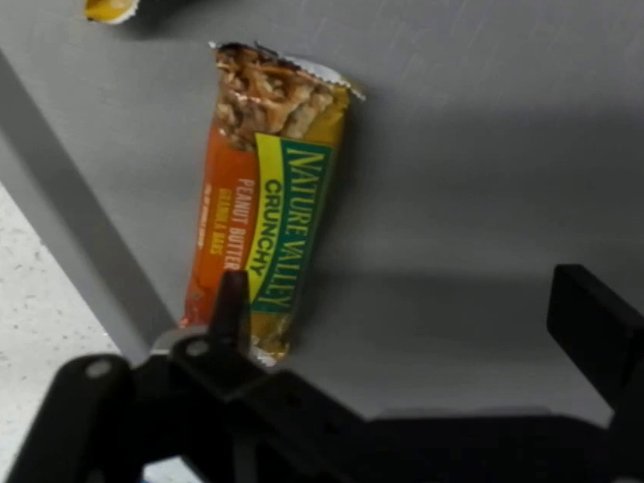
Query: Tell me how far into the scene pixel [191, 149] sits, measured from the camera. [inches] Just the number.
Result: 8.0
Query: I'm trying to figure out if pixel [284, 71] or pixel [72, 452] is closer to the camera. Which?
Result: pixel [72, 452]
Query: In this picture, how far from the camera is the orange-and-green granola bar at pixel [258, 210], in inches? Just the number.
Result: 7.4
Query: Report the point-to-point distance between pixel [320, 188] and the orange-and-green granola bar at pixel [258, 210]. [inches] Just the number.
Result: 0.9
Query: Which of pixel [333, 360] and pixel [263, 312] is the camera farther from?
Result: pixel [333, 360]
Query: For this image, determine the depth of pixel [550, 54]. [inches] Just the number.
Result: 7.5
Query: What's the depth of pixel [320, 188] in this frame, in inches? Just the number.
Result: 7.4
